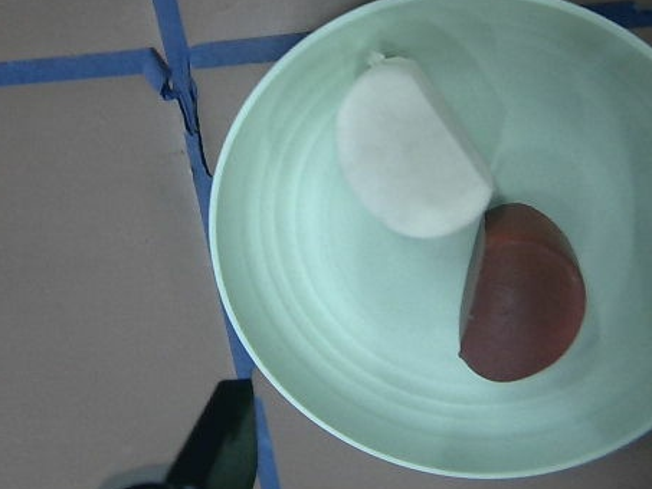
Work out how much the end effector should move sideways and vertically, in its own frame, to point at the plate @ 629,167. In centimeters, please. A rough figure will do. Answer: 7 cm to the right, 4 cm up
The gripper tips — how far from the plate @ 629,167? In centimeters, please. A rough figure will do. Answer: ~13 cm
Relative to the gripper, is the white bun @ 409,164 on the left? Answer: yes
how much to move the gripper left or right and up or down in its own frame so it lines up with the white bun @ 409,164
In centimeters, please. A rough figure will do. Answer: 1 cm to the left, 5 cm up
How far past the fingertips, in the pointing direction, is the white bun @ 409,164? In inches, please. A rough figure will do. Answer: ~3 in
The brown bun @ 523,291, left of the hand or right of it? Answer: right
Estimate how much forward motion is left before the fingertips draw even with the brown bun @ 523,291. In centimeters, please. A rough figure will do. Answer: ~7 cm
